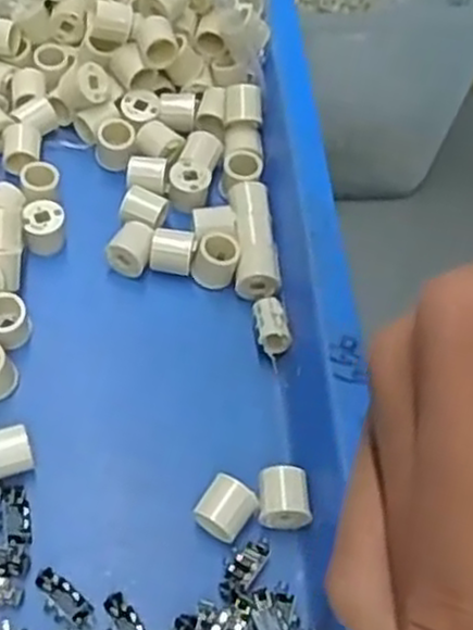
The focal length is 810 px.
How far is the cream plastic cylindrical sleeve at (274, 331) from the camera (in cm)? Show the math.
Opposite edges: (264, 297), (278, 358)
True size ≈ 2.7 cm
Size in the image = √((278 - 264)² + (358 - 297)²) = 63 px
Depth = focal length · true size / size in the image = 810 · 2.7 / 63 = 34.7 cm
